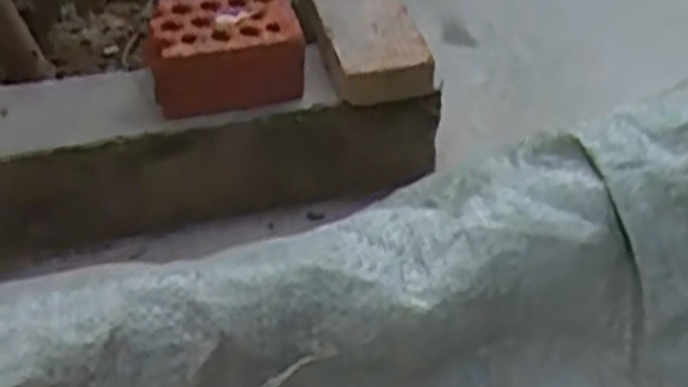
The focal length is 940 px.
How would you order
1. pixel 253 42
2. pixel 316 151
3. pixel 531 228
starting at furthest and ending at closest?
pixel 316 151, pixel 253 42, pixel 531 228

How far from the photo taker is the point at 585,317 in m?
0.41

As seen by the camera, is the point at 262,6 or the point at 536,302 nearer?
the point at 536,302

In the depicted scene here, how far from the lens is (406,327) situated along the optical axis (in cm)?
38.6

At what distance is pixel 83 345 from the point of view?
350 millimetres

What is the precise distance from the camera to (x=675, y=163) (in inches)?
16.12

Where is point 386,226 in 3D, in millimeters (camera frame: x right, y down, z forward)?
(18, 14, 405)

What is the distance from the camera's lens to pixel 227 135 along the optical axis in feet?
3.24

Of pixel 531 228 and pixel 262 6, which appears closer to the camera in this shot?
pixel 531 228

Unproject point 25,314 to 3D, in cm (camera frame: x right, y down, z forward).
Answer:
(-11.9, 4.5, 35.7)

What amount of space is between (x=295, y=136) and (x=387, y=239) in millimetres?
631

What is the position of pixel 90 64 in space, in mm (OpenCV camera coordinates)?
(-278, -142, 1042)

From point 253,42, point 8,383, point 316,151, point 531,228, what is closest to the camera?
point 8,383

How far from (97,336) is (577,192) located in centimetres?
20.8

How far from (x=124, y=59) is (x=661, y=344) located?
769mm

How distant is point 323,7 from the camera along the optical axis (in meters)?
1.08

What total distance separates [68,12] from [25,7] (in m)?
0.15

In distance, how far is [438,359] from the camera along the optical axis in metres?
0.40

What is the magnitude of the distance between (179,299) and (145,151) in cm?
62.5

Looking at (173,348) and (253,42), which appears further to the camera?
(253,42)

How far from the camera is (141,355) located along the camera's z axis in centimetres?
36.0

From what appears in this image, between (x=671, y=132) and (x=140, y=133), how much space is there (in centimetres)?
66.7

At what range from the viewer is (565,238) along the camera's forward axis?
399 mm
